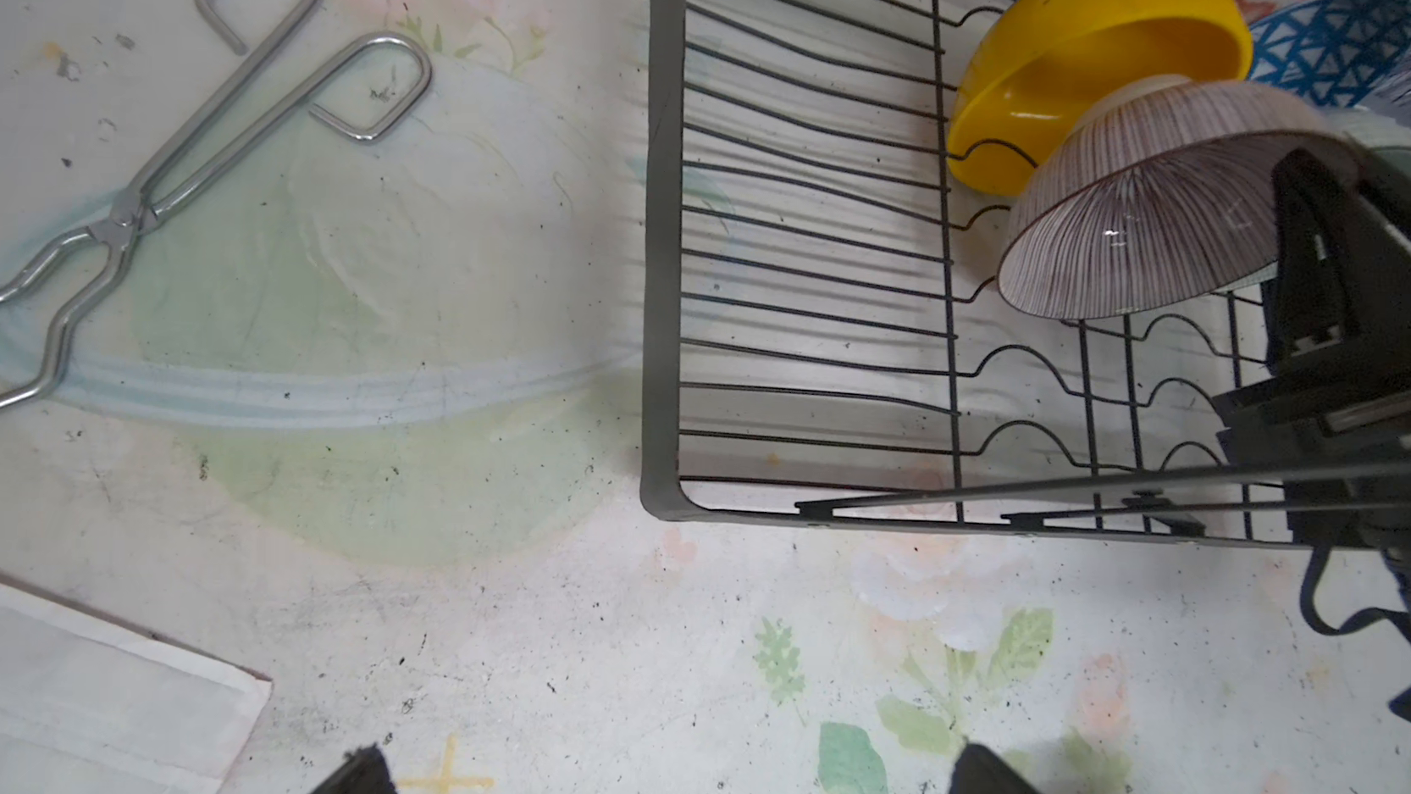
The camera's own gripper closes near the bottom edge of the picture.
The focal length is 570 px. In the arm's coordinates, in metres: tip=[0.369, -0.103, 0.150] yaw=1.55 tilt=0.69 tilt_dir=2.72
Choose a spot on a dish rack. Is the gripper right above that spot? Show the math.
Dish rack: at (655, 321)
Going straight down, the gripper lands at: (565, 656)
Offset right in the picture ~ 0.033 m
Offset up in the picture ~ 0.129 m
Picture right, in the arm's axes = (cos(yaw), sin(yaw)) = (cos(1.55), sin(1.55)) = (0.021, 1.000)
Picture up, in the arm's axes = (-sin(yaw), cos(yaw)) = (-1.000, 0.021)
Move = offset right * picture right + offset up * picture up = 0.033 * (0.021, 1.000) + 0.129 * (-1.000, 0.021) = (-0.128, 0.036) m
New position = tip + move = (0.369, -0.103) + (-0.128, 0.036) = (0.241, -0.067) m
Length of the move = sqrt((-0.128)**2 + 0.036**2) = 0.133 m
Lined up (within 0.02 m)? 0.133 >= 0.02, so no
